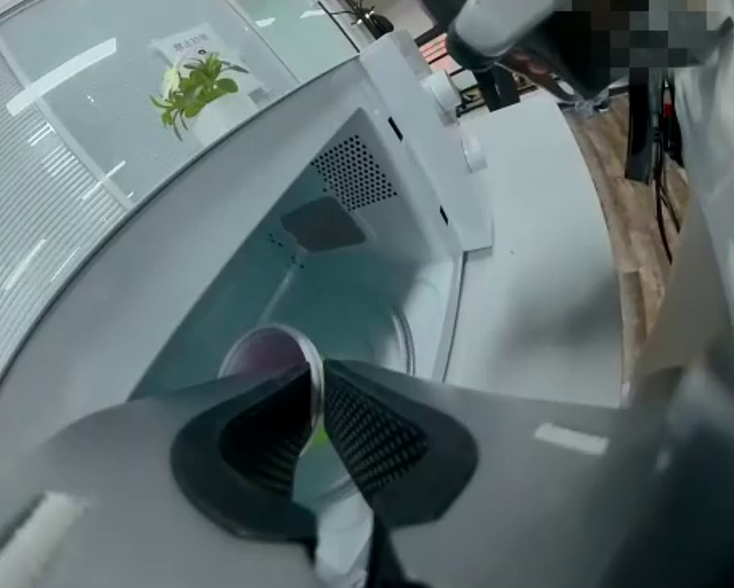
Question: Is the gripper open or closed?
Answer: It is closed on the rim of an object.

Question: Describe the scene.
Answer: A gripper with dark, textured fingers holds a cup by its rim at an open white microwave. The microwave sits on a white surface, with a potted plant and glass panels behind it. Part of a wood-look floor and some dark cables are visible at the right.

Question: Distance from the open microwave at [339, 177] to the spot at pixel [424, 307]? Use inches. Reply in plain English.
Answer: approx 6.0 inches

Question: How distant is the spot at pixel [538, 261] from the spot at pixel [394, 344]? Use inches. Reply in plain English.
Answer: It comes to 7.2 inches.

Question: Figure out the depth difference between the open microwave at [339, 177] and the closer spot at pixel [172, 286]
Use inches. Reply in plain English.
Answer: 5.9 inches.

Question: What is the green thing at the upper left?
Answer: A potted plant

